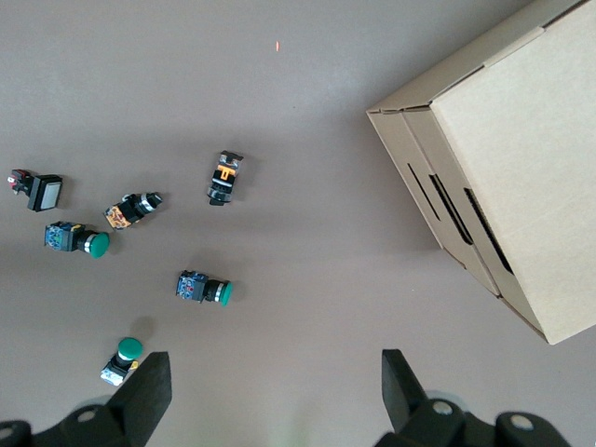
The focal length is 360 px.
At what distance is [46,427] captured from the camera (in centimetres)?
64.4

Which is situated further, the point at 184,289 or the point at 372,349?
the point at 372,349

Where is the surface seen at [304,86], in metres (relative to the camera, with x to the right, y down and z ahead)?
(0.006, -0.189, 0.490)

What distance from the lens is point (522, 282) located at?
30.0 centimetres

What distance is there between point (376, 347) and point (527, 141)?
437 millimetres

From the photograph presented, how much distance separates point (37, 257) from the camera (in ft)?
1.817

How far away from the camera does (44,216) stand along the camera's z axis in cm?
53.6

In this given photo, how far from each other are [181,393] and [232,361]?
0.114 meters

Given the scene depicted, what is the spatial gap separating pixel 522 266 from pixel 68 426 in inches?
12.46

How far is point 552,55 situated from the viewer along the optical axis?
249 millimetres

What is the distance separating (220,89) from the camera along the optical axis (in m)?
0.489

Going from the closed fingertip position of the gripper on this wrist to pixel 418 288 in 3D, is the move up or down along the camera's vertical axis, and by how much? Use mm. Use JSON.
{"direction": "down", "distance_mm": 42}

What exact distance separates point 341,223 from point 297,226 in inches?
2.61

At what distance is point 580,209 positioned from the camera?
11.06 inches

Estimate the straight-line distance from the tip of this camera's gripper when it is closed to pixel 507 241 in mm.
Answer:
222

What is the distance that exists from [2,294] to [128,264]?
21.5 centimetres

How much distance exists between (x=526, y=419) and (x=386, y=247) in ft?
1.536

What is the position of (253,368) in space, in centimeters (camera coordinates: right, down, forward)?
(-8.0, 24.5, 61.5)

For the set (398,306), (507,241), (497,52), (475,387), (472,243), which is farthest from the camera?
(475,387)

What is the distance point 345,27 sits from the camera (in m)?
0.470

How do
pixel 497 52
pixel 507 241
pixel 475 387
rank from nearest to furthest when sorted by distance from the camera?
pixel 497 52, pixel 507 241, pixel 475 387

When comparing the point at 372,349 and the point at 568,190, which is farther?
the point at 372,349

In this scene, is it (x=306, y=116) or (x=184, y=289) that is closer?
(x=306, y=116)

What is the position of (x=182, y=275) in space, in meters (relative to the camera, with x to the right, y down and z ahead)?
(-0.181, 0.077, 0.550)

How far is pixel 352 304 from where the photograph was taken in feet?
1.915

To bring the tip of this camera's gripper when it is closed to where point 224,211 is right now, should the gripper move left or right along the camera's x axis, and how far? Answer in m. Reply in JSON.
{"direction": "left", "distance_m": 0.101}

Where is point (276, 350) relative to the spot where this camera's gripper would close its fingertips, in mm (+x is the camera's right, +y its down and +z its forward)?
(-30, 152, 442)
